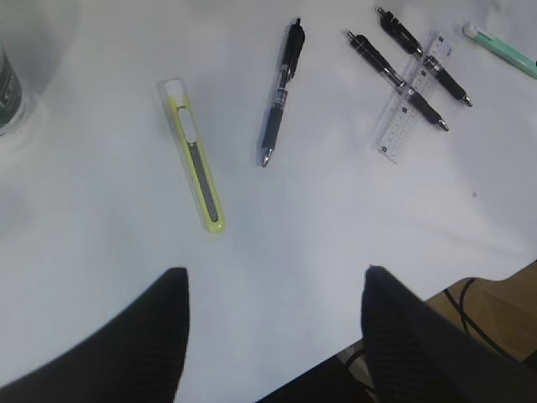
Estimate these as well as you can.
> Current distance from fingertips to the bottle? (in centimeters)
About 23.0 cm from the bottle.
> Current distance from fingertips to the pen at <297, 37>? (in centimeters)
About 31.4 cm from the pen at <297, 37>.
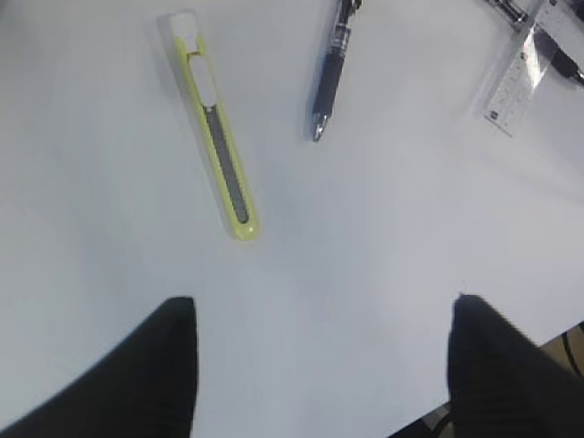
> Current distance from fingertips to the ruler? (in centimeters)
About 33.0 cm from the ruler.
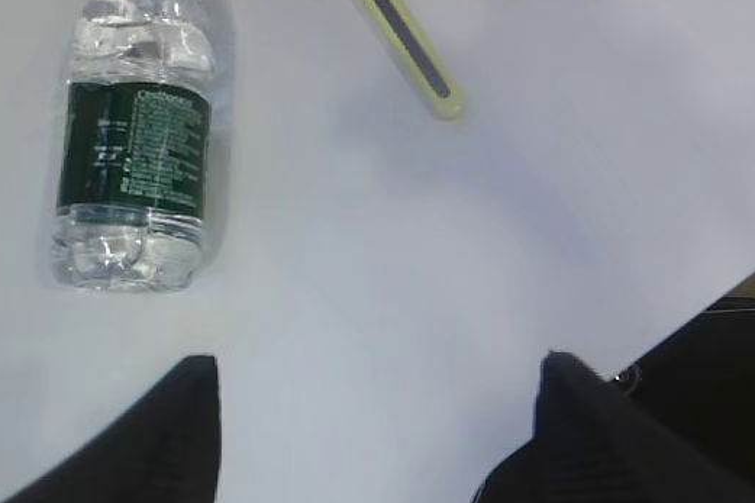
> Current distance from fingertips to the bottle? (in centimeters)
About 21.3 cm from the bottle.
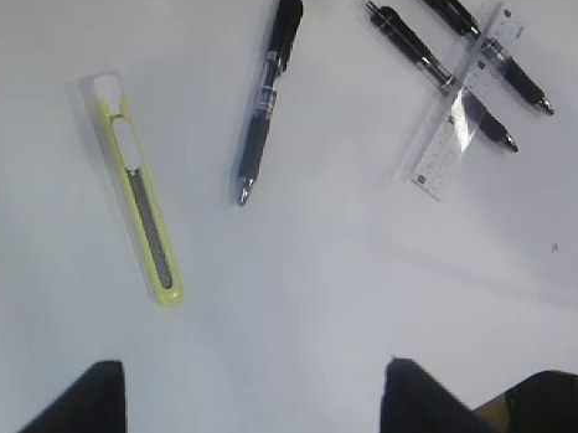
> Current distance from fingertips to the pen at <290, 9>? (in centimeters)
About 31.0 cm from the pen at <290, 9>.
